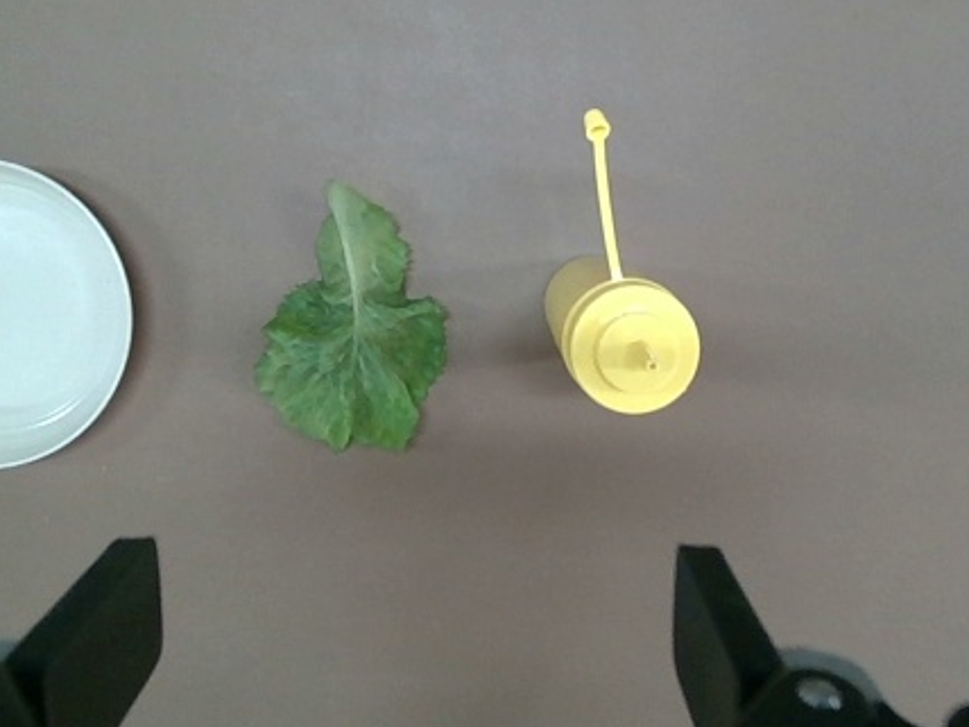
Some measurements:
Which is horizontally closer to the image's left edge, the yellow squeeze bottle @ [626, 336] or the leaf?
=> the leaf
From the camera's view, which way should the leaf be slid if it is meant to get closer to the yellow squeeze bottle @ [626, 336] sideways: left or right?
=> right
